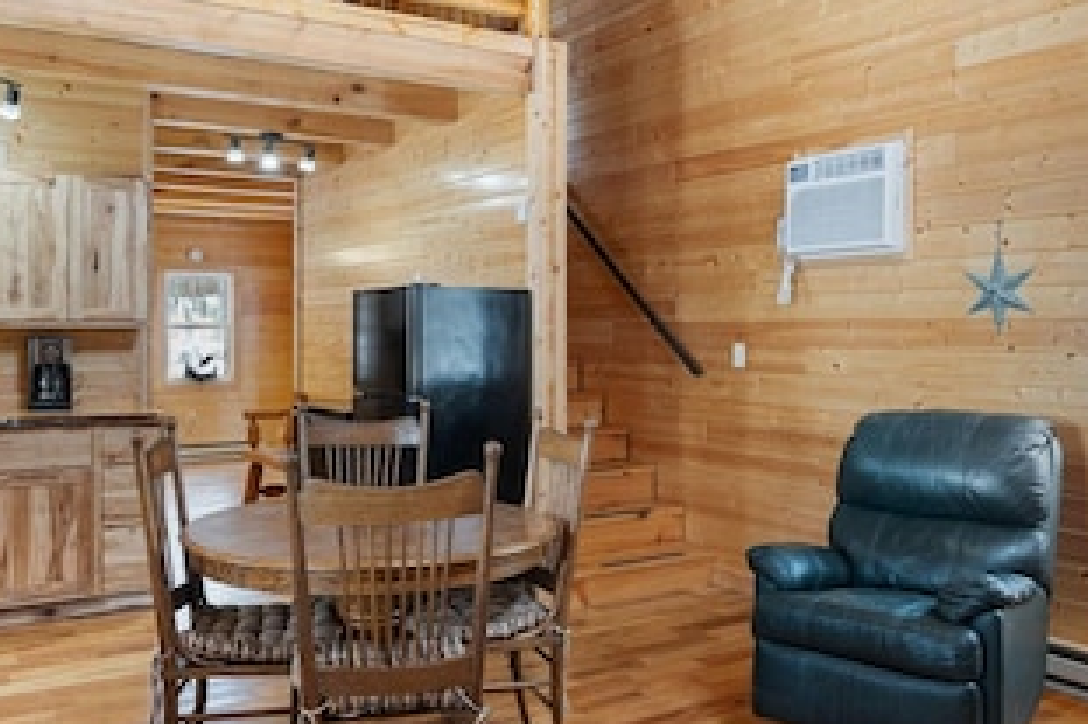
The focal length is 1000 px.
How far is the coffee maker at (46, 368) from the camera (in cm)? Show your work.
Opposite edges: (50, 334), (49, 412)
Actual span ≈ 40.7 cm
Span in pixels = √((50 - 49)² + (412 - 334)²) = 78 px
Depth = focal length · actual span / span in pixels = 1000 · 40.7 / 78 = 521.8 cm
